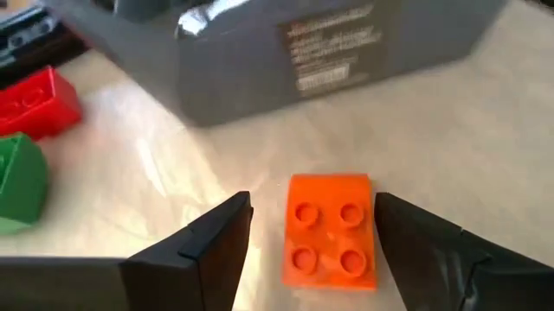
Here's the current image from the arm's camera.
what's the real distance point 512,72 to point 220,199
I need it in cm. About 14.9 centimeters.
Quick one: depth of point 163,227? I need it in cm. About 12.9 centimeters.
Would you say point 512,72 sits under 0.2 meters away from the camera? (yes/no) Yes.
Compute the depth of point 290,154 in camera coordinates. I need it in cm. About 13.3 centimeters.
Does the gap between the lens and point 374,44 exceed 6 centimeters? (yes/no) Yes.
